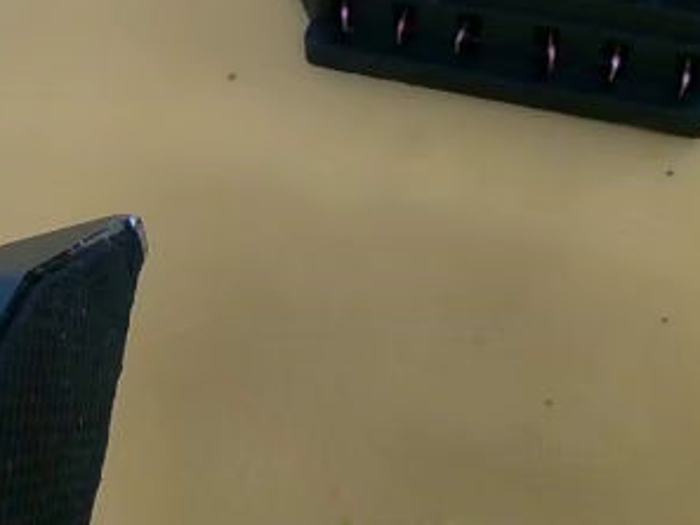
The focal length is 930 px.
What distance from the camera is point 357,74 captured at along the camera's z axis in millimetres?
214

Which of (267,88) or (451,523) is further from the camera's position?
(267,88)

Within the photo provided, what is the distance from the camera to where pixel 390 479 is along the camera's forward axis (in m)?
0.159

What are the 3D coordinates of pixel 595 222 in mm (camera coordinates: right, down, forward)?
(51, -8, 193)

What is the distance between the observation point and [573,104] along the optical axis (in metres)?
0.204

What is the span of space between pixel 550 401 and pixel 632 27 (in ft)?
0.267

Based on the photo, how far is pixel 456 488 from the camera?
0.158 m

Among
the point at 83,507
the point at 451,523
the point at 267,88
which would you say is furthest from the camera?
the point at 267,88

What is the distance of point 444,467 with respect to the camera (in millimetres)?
160

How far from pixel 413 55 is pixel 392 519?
10.2 cm

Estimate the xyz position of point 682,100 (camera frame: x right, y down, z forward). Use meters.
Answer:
(0.072, -0.035, 0.198)

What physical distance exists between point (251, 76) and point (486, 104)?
0.055m

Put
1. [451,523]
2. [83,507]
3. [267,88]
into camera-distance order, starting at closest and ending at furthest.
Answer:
[83,507]
[451,523]
[267,88]

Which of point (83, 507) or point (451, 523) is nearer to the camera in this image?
point (83, 507)

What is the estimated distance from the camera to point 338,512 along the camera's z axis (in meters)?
0.156

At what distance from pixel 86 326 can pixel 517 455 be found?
93 millimetres

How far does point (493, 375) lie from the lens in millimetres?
170

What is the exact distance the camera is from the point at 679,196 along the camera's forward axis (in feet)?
0.647

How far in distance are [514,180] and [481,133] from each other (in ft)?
0.047

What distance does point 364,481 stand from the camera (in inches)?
6.24

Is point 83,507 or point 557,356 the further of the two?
point 557,356

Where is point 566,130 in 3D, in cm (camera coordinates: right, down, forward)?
(4.9, -2.9, 20.6)

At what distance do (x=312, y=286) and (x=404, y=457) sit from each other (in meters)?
0.039
